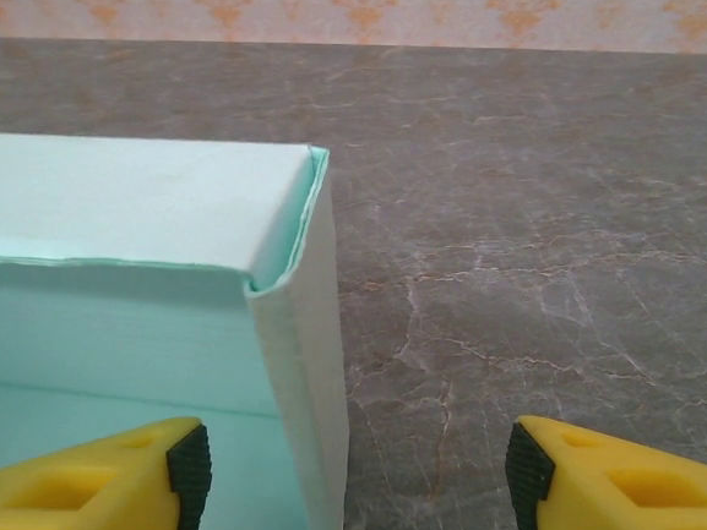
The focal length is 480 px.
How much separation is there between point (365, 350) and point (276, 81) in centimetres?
28.8

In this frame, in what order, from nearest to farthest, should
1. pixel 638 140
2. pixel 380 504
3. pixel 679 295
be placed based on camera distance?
pixel 380 504
pixel 679 295
pixel 638 140

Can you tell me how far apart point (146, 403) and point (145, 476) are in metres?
0.111

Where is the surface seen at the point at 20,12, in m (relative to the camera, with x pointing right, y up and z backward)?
(-0.371, 0.281, -0.527)

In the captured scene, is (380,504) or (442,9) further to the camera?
(442,9)

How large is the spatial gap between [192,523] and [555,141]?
29.2 centimetres

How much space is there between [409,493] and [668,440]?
0.279 ft

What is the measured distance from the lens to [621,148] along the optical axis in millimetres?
290

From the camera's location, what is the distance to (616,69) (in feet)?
1.266

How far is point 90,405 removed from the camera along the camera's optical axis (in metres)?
0.170

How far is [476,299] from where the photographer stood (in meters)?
0.202

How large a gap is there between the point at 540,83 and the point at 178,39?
0.373 metres

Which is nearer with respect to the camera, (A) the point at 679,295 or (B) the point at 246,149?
(B) the point at 246,149

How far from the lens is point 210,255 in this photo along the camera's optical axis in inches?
2.74

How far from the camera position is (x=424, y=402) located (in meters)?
0.166

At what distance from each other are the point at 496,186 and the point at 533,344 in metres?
0.110

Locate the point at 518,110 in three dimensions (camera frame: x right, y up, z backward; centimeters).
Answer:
(11.7, 10.9, -33.4)

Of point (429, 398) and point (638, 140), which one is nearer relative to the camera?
point (429, 398)

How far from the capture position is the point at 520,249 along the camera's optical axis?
224mm

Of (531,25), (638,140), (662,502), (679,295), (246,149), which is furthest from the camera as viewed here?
(531,25)

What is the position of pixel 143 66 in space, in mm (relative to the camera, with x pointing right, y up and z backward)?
(-193, 183, -436)

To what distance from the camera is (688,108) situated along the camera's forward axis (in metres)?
0.326

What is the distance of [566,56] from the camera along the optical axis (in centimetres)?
41.0
